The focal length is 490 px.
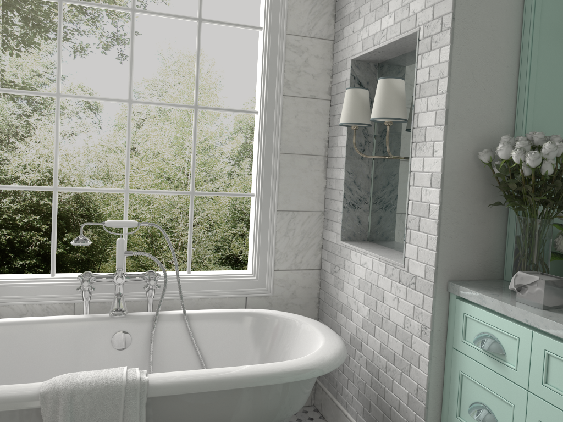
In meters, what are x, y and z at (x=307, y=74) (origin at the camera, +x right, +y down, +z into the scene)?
(0.17, -0.74, 3.11)

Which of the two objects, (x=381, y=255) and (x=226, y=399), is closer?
(x=226, y=399)

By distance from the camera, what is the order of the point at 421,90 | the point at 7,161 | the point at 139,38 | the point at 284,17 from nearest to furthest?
1. the point at 421,90
2. the point at 284,17
3. the point at 7,161
4. the point at 139,38

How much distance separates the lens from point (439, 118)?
2.07 m

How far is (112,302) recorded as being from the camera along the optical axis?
2601 millimetres

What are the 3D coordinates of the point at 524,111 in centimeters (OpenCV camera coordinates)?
(104, -34, 209)

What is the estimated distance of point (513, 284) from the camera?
180 centimetres

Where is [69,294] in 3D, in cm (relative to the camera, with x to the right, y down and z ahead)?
(-120, 59, 275)

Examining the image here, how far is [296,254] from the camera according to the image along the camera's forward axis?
3164 mm

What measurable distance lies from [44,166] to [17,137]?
0.56 m

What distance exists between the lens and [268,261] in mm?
3105

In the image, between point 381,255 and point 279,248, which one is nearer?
point 381,255

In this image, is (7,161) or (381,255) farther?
(7,161)

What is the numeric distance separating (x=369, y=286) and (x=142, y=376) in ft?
4.16

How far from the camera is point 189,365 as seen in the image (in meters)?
2.66

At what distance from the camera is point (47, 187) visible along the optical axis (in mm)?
2713

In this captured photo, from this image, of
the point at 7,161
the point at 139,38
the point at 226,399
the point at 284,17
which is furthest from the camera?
the point at 139,38

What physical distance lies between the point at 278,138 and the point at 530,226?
1.61 meters

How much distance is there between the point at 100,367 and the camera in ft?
8.27

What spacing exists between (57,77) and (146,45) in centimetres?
529

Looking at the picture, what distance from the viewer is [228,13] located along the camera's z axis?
26.3ft

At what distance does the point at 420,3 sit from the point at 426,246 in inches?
43.7

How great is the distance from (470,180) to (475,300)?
1.67 ft
